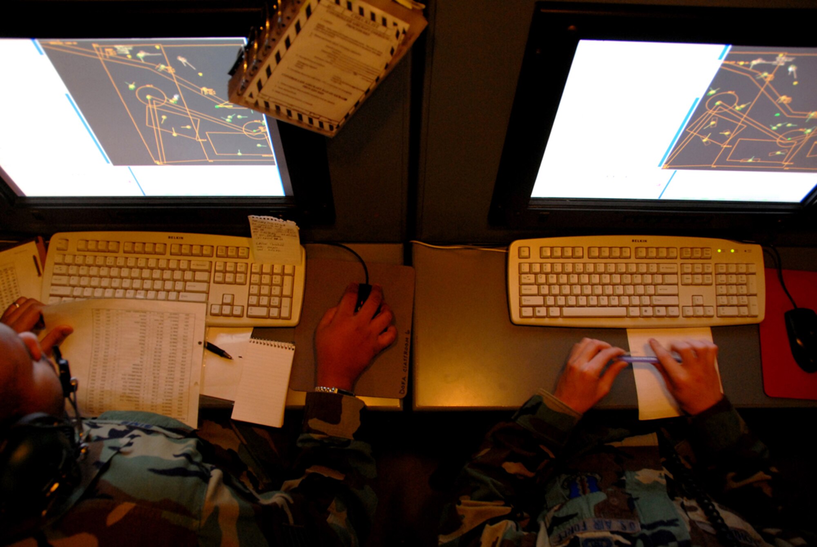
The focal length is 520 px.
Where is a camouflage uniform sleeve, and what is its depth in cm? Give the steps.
Position in the image: (736, 464)
Edge pixels: (705, 410), (770, 523)
Apparent size = √((770 - 705)² + (523 - 410)²) = 130 px
True size ≈ 22.0 cm
Distance = focal length × true size / apparent size = 520 × 22.0 / 130 = 88.0 cm
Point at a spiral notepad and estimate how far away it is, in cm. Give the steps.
Position in the image: (264, 382)
Edge pixels: (255, 422), (272, 340)
Apparent size = √((272 - 255)² + (422 - 340)²) = 84 px
True size ≈ 14.3 cm
Distance = focal length × true size / apparent size = 520 × 14.3 / 84 = 88.5 cm
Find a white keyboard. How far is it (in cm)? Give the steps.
Position in the image: (176, 273)
Edge pixels: (46, 256), (301, 290)
Apparent size = √((301 - 46)² + (290 - 256)²) = 257 px
True size ≈ 45.1 cm
Distance = focal length × true size / apparent size = 520 × 45.1 / 257 = 91.3 cm
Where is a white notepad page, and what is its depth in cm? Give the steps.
Position in the image: (651, 375)
Edge pixels: (647, 418), (667, 328)
Apparent size = √((667 - 647)² + (418 - 328)²) = 92 px
True size ≈ 16.0 cm
Distance = focal length × true size / apparent size = 520 × 16.0 / 92 = 90.4 cm
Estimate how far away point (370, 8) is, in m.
0.600
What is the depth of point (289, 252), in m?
0.910
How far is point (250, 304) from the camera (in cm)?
89.8
